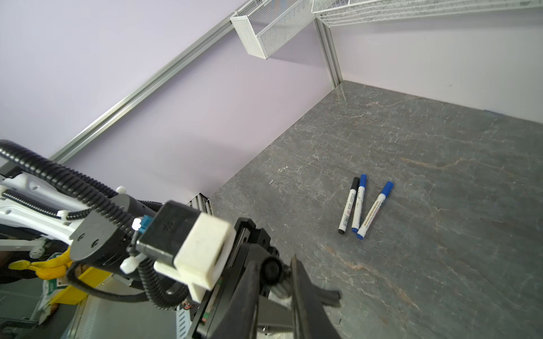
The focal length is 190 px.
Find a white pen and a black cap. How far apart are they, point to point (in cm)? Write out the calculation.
White pen: at (385, 192), depth ≈ 41.5 cm
Black cap: at (357, 179), depth ≈ 46.9 cm
Difference across the image ≈ 4.4 cm
Depth difference = 46.9 - 41.5 = 5.4 cm
Distance = √(difference across the image² + depth difference²) = √(4.4² + 5.4²) = 7.0 cm
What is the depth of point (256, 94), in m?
0.685
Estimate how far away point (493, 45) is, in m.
0.359
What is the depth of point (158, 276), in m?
0.139
